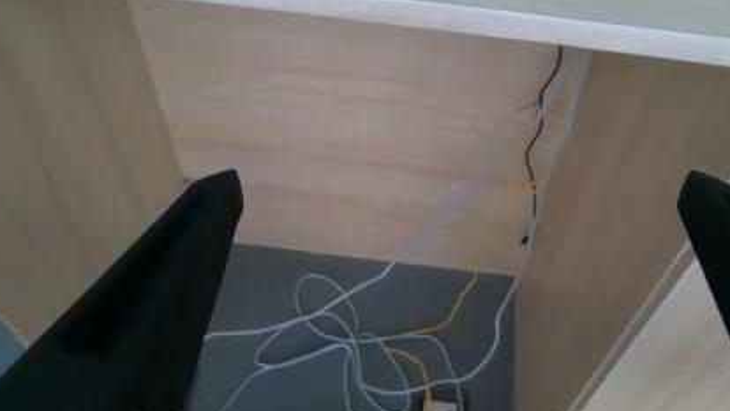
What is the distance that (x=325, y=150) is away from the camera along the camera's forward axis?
1.137 meters

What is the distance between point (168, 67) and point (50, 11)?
0.259 meters

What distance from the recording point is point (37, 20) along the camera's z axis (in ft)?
2.555

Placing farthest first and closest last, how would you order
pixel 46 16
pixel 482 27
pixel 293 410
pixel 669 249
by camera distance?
1. pixel 293 410
2. pixel 46 16
3. pixel 669 249
4. pixel 482 27

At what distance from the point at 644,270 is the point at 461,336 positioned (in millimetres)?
683

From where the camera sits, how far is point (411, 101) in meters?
1.018

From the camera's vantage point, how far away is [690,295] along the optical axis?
0.529 meters

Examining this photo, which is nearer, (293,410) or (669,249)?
(669,249)

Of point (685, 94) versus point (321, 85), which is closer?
point (685, 94)

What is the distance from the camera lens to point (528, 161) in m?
1.052

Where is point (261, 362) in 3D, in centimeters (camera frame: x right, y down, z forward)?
(-20.5, 32.1, 123.6)

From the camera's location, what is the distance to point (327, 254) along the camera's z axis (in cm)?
138.9

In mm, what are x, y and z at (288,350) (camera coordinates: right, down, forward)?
(-153, 300, 1250)

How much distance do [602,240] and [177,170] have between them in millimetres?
823

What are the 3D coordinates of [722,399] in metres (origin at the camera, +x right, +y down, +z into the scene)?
(0.430, 0.234, 0.674)

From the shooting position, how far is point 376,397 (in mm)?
1182

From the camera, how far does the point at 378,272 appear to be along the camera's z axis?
4.449ft

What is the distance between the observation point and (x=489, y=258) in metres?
1.299

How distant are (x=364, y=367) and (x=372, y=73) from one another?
0.596 m

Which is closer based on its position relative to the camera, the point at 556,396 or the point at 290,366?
the point at 556,396

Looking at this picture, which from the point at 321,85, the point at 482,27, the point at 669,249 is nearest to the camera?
the point at 482,27

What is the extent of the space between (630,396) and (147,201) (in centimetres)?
85.9

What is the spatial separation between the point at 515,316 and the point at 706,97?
32.62 inches
